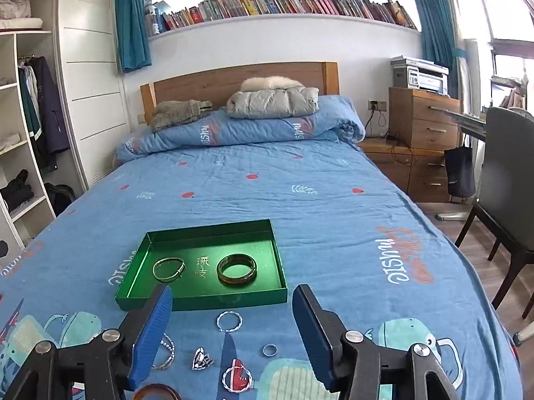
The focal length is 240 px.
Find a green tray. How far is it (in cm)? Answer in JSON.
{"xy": [274, 247], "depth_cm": 48.1}
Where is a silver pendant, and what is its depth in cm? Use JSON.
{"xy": [202, 359], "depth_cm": 30.3}
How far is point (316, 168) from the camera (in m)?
0.928
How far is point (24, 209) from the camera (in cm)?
102.9
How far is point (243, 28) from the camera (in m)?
1.421
